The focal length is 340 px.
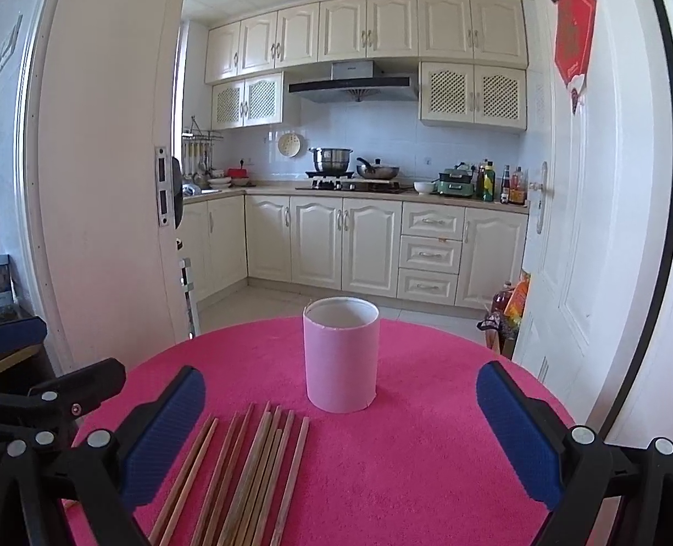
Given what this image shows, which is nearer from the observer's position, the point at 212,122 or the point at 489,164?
the point at 489,164

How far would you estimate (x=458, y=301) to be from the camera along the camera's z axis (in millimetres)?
2167

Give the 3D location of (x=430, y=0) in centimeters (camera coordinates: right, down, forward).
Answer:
(64.2, -188.6, 170.7)

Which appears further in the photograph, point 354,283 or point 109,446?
point 354,283

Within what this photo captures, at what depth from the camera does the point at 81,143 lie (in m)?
0.349

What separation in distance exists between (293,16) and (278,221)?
165.9cm

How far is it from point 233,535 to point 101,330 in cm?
38.8

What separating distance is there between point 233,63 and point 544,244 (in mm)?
2672

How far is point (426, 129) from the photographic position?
7.624 ft

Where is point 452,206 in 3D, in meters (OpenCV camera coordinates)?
(0.726, -0.415, 2.003)

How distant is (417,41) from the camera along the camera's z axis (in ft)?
6.097

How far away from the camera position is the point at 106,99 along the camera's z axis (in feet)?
1.209

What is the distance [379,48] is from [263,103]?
105.2 centimetres

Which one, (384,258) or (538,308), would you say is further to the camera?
(384,258)

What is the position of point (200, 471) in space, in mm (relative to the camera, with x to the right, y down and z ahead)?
(-126, 183, 256)

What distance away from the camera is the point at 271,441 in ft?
0.999

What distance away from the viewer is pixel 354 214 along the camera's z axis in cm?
224.9

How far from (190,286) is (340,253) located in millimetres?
1403

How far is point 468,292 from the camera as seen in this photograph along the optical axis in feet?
6.959

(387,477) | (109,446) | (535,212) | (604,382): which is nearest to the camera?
(109,446)

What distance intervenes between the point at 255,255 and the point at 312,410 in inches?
93.24

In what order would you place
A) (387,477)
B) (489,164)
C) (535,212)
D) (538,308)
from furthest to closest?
(489,164)
(535,212)
(538,308)
(387,477)

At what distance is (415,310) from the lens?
2291mm
